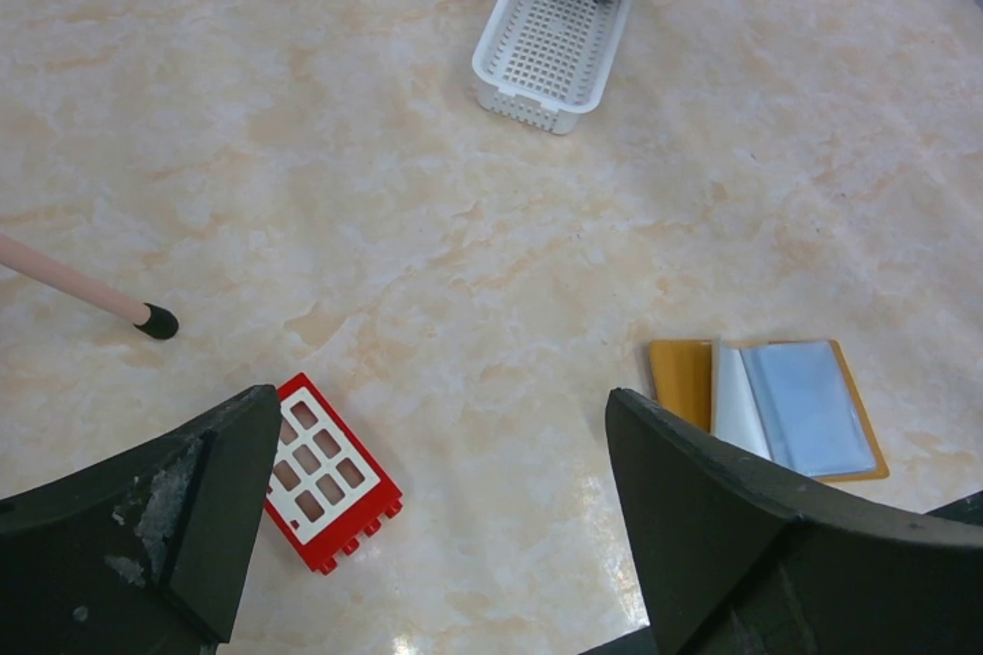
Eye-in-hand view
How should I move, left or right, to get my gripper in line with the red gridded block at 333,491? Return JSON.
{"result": "left"}
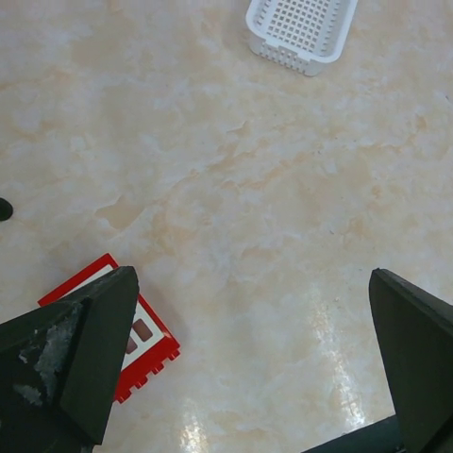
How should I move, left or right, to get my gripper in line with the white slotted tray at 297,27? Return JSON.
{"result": "right"}
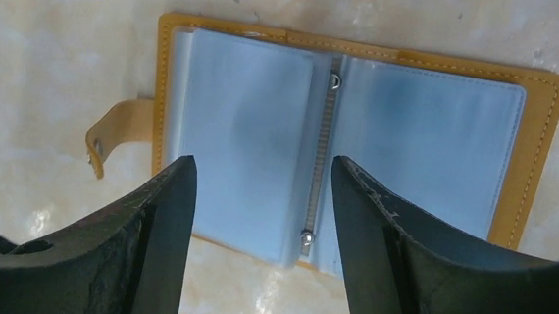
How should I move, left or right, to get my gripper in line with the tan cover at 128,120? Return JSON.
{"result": "left"}
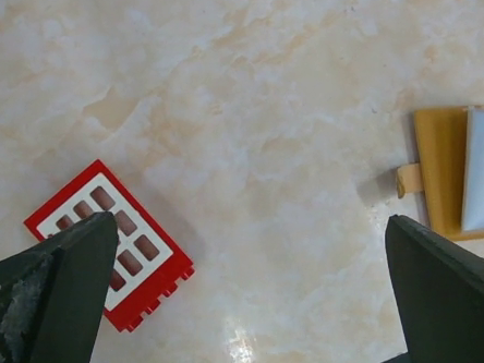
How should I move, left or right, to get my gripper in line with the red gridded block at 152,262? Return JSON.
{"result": "left"}
